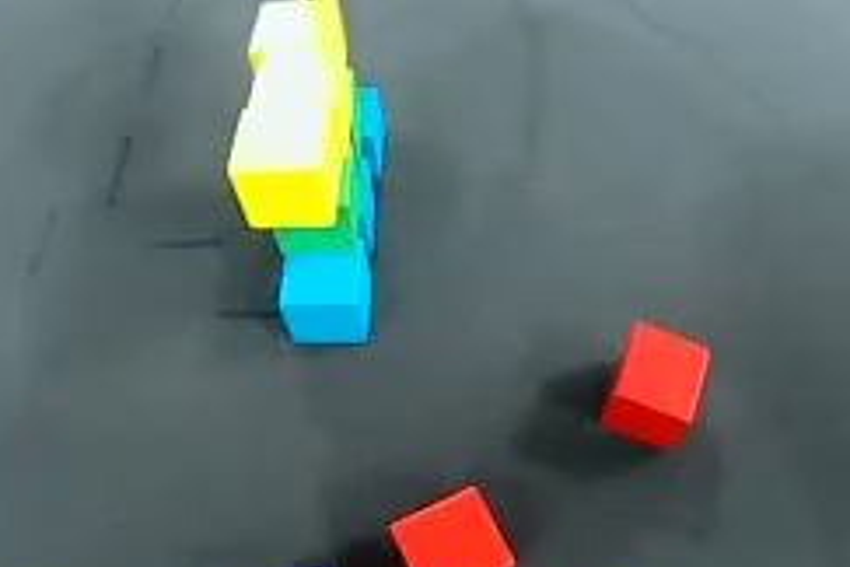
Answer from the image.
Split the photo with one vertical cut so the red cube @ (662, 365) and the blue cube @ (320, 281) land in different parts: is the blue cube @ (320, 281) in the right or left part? left
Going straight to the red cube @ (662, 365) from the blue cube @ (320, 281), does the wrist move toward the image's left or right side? right
